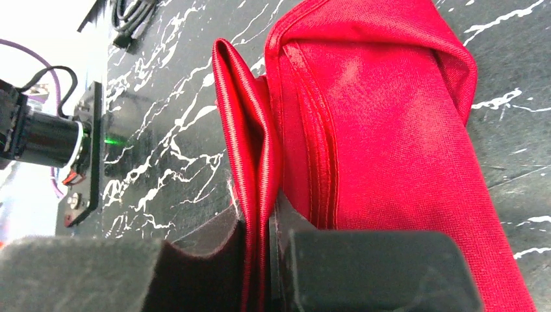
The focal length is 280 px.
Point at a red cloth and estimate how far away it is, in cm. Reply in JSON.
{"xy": [345, 131], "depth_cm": 13.4}
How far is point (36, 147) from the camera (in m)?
0.312
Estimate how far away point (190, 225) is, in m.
0.200
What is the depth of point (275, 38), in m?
0.146
